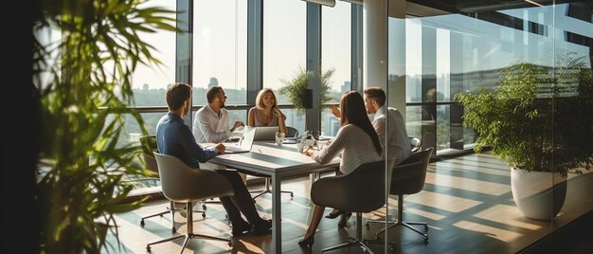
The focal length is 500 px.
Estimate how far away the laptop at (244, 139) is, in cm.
471.5
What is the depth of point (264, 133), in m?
5.629
